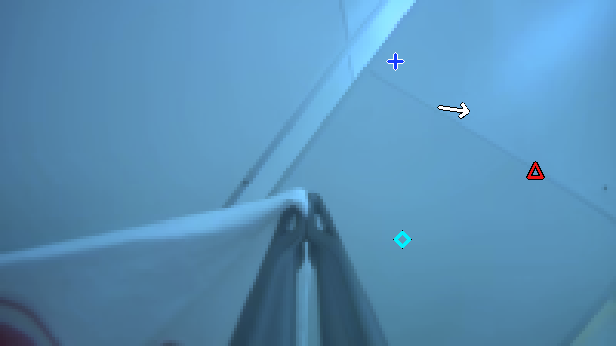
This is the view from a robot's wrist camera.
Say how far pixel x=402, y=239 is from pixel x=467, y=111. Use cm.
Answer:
43.6 centimetres
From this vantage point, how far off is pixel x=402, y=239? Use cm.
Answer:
Looks like 67.9 centimetres.
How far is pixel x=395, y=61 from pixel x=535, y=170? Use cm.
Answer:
Around 52.4 centimetres, point to point.
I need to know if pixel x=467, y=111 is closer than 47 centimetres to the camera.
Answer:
no
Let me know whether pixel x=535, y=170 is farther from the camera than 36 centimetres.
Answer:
yes
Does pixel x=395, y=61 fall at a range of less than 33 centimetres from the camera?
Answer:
no
